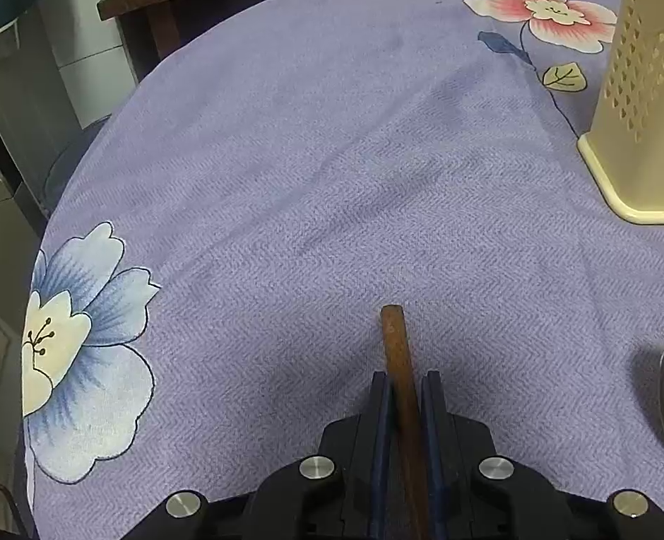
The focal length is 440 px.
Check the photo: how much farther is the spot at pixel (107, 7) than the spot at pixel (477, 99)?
The spot at pixel (107, 7) sits 355 millimetres further back.

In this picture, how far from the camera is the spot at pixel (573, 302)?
Its depth is about 136 millimetres.

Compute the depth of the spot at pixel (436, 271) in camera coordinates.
150 millimetres, roughly.

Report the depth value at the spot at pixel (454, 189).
Somewhere near 173 millimetres.

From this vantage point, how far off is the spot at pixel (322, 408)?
Approximately 125 millimetres.

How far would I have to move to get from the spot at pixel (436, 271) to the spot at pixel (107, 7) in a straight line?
My estimate is 746 millimetres.

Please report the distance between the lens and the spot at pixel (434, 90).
The depth is 219 millimetres.

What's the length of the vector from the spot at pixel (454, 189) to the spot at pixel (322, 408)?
About 103 millimetres, straight-line.

